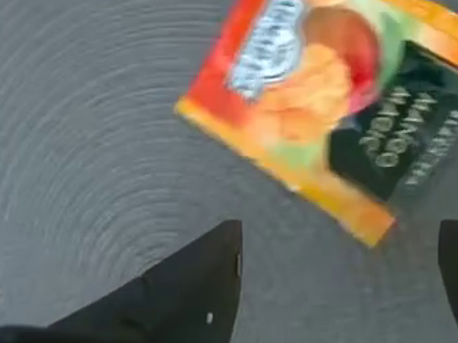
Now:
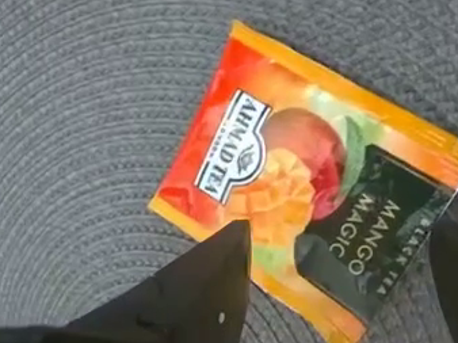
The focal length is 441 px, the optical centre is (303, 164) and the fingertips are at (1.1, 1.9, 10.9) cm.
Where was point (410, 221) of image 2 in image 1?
[443, 113]
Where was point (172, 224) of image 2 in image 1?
[200, 128]
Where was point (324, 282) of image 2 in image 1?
[355, 176]
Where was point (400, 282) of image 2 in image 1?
[429, 175]
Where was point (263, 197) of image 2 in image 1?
[297, 93]
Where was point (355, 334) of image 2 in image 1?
[384, 226]
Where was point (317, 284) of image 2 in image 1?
[348, 178]
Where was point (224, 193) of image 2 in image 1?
[257, 90]
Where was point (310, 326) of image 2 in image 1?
[340, 222]
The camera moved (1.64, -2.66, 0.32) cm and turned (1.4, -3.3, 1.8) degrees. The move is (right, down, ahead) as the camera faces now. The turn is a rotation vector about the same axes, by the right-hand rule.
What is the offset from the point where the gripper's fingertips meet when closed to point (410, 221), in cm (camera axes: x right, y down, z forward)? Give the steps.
In image 1: (443, 113)
Lens distortion: small
Corrected for the turn = (443, 113) rotated by (-1.4, 3.3, -1.8) degrees = (470, 118)
Disparity in y = 118 - 221 = -103 px
Pixels from centre = 118 - 164 = -46 px
Depth = (focal length * move down - pixels from centre * move ahead) / disparity = (441 * (-2.66) - (-46) * 0.32) / (-103) = (-1173.06 - (-14.72)) / (-103) = -1158.34 / (-103) = 11.2 cm
Right of the camera = (x - centre x) * depth / focal length = (410 - 303) * 11.2 / 441 = 2.7 cm
Down from the camera = (y - centre y) * depth / focal length = (221 - 164) * 11.2 / 441 = 1.4 cm
From the fingertips = (right, down, depth) - fingertips = (2.7, 1.4, 11.2) - (1.1, 1.9, 10.9) = (1.6, -0.5, 0.3) cm
Between the fingers? yes
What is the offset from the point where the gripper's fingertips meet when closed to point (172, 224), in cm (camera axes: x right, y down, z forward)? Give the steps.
In image 1: (200, 128)
Lens distortion: small
Corrected for the turn = (200, 128) rotated by (-1.4, 3.3, -1.8) degrees = (226, 142)
Disparity in y = 142 - 224 = -82 px
Pixels from centre = 142 - 164 = -22 px
Depth = (focal length * move down - pixels from centre * move ahead) / disparity = (441 * (-2.66) - (-22) * 0.32) / (-82) = (-1173.06 - (-7.04)) / (-82) = -1166.02 / (-82) = 14.2 cm
Right of the camera = (x - centre x) * depth / focal length = (172 - 303) * 14.2 / 441 = -4.2 cm
Down from the camera = (y - centre y) * depth / focal length = (224 - 164) * 14.2 / 441 = 1.9 cm
From the fingertips = (right, down, depth) - fingertips = (-4.2, 1.9, 14.2) - (1.1, 1.9, 10.9) = (-5.3, 0.0, 3.3) cm
Between the fingers? no
